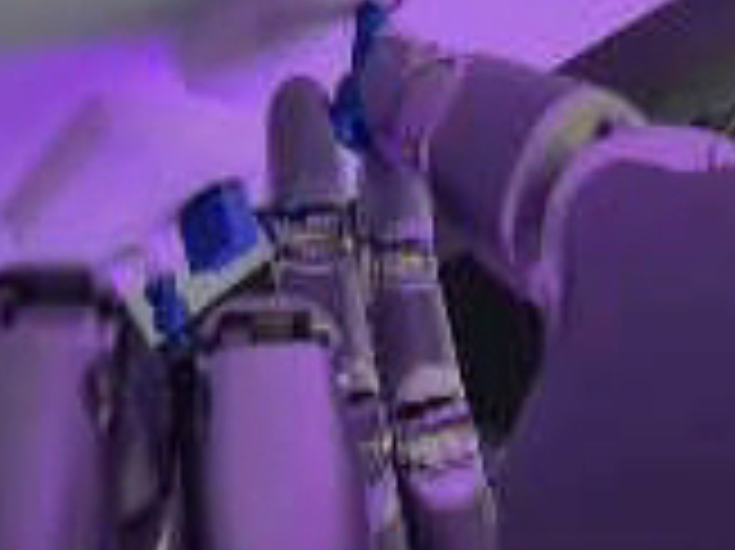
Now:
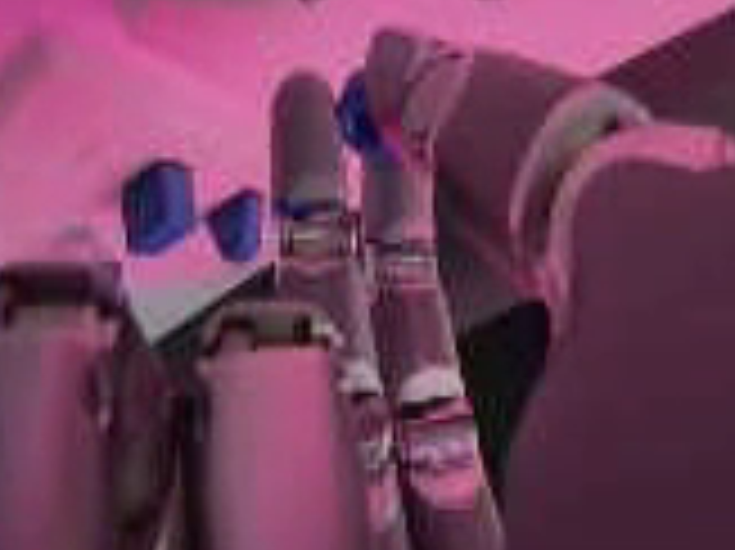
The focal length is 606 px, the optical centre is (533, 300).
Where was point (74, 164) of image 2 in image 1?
[135, 204]
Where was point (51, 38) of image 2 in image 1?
[107, 108]
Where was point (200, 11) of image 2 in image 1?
[262, 58]
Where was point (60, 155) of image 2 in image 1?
[118, 201]
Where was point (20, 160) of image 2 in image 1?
[77, 215]
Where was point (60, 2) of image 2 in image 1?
[116, 76]
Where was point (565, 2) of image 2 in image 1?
out of view
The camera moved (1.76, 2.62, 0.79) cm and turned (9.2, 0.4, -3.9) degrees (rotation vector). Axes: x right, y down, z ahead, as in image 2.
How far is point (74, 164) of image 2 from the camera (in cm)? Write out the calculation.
In image 1: (135, 204)
Lens distortion: too large to triangulate
Estimated depth ~ 14.3 cm
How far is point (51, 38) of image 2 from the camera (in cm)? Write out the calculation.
In image 1: (107, 108)
Lens distortion: too large to triangulate
Estimated depth ~ 10.8 cm
